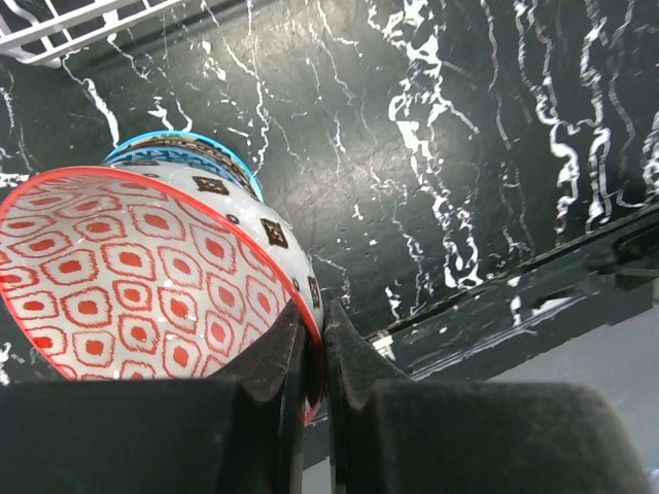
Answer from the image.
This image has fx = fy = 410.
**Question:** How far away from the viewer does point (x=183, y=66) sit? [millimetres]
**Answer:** Point (x=183, y=66) has a depth from the camera of 306 mm.

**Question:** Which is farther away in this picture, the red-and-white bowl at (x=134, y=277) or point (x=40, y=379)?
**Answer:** As for the red-and-white bowl at (x=134, y=277) and point (x=40, y=379), the farther away is point (x=40, y=379).

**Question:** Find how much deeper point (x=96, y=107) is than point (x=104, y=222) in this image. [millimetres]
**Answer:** Seen from the camera, point (x=96, y=107) lies further off than point (x=104, y=222) by about 155 mm.

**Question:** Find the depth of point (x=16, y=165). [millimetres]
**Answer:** The camera sees point (x=16, y=165) at a depth of 305 mm.

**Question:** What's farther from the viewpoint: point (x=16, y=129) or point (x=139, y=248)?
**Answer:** Of point (x=16, y=129) and point (x=139, y=248), the more remote from the camera is point (x=16, y=129).

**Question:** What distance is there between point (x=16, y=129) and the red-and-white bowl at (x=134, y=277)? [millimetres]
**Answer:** The distance of point (x=16, y=129) from the red-and-white bowl at (x=134, y=277) is about 226 mm.

